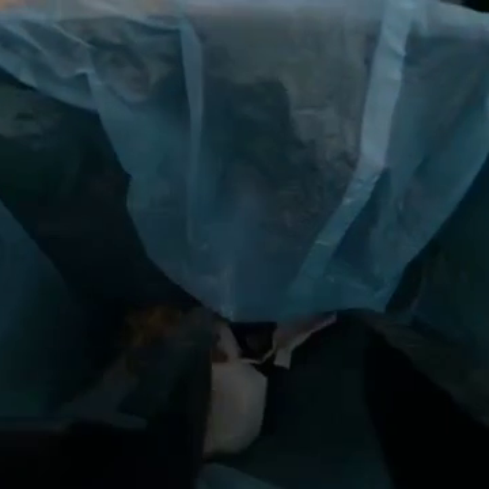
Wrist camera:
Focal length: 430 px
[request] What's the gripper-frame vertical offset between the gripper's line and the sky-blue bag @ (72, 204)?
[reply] Up by 14 millimeters
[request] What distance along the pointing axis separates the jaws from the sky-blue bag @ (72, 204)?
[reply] 61 millimeters
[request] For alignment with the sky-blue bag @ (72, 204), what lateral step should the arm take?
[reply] Left by 73 millimeters
